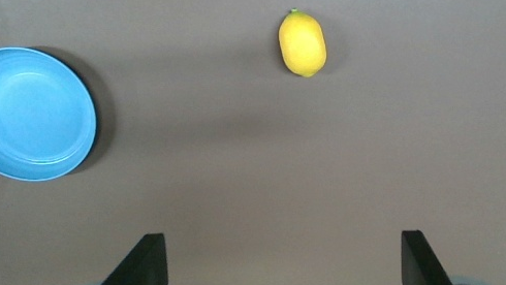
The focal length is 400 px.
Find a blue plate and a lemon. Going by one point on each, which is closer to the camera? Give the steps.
Blue plate: pixel (33, 114), depth: about 58.1 cm
Lemon: pixel (303, 43), depth: about 51.7 cm
Depths: 51.7 < 58.1
Closer: lemon
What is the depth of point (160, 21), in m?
0.563
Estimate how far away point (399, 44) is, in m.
0.578
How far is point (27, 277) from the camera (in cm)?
65.5
